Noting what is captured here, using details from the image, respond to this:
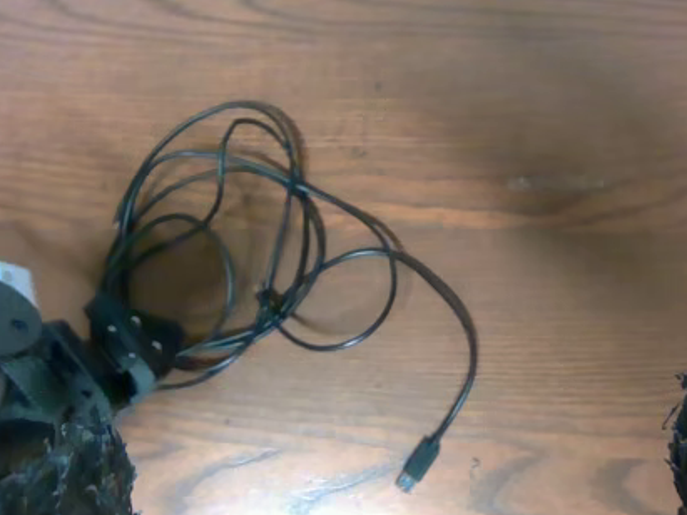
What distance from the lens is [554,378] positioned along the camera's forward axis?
41.0 centimetres

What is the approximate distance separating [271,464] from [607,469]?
25.3cm

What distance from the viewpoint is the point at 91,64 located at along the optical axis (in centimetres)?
54.4

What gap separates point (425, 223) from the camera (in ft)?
1.500

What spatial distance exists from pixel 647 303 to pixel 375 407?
23.2 centimetres

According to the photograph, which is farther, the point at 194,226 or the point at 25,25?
the point at 25,25

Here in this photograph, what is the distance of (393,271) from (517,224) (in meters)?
0.112

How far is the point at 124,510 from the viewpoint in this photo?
0.318ft

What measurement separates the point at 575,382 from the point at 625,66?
29.0cm

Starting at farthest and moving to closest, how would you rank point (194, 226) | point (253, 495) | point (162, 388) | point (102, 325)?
point (194, 226) > point (162, 388) > point (253, 495) > point (102, 325)

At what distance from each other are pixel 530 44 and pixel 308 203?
0.835 feet

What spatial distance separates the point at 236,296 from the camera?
46.1 cm

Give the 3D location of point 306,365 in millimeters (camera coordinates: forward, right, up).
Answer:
(438, -28, -86)

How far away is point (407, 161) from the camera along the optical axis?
18.70 inches

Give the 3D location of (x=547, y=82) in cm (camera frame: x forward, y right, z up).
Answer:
(47.9, 18.6, 15.9)

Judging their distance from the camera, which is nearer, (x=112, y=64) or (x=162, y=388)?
(x=162, y=388)

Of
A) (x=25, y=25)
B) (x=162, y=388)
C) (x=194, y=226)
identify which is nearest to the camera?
(x=162, y=388)

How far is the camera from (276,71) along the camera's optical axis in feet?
1.696

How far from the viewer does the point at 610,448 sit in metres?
0.390

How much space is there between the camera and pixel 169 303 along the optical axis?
0.467 m

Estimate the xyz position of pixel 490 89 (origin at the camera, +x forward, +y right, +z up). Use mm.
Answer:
(484, 134, 153)

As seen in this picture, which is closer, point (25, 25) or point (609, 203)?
point (609, 203)

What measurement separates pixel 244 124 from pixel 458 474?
35.0cm
